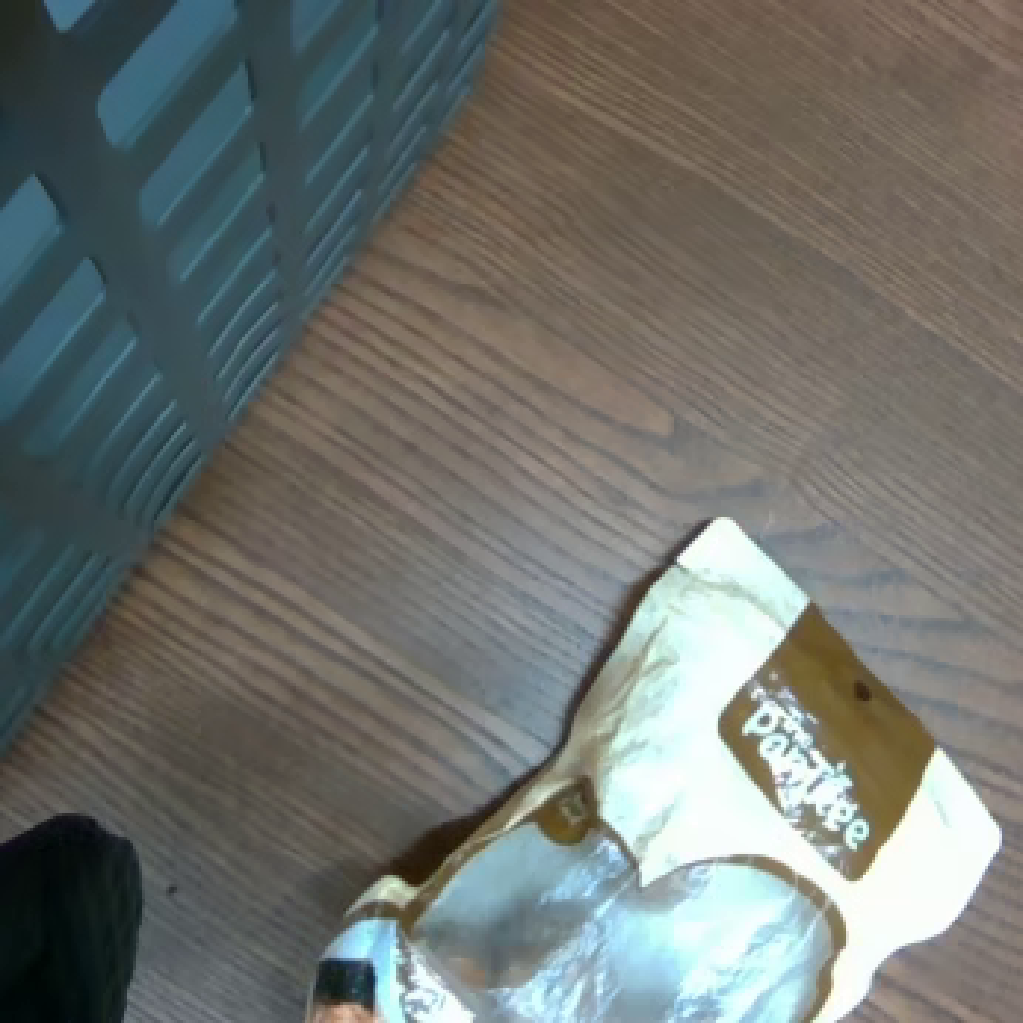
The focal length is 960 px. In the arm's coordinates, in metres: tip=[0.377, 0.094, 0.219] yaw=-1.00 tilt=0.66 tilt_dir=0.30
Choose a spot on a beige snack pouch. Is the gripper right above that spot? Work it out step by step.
Beige snack pouch: pixel (746, 838)
Where the gripper would land: (438, 755)
Error right in the picture ≈ 0.092 m
Error up in the picture ≈ -0.023 m
Picture right, in the arm's axes = (cos(yaw), sin(yaw)) = (cos(-1.00), sin(-1.00)) = (0.540, -0.841)
Picture up, in the arm's axes = (-sin(yaw), cos(yaw)) = (0.841, 0.540)
Move = error right × picture right + error up × picture up = 0.092 × (0.540, -0.841) + (-0.023) × (0.841, 0.540) = (0.030, -0.090) m
Target = tip + move = (0.377, 0.094) + (0.030, -0.090) = (0.407, 0.004) m
Distance to move = √(0.030² + (-0.090)²) = 0.095 m
Lined up (within 0.02 m)? 0.095 ≥ 0.02, so no
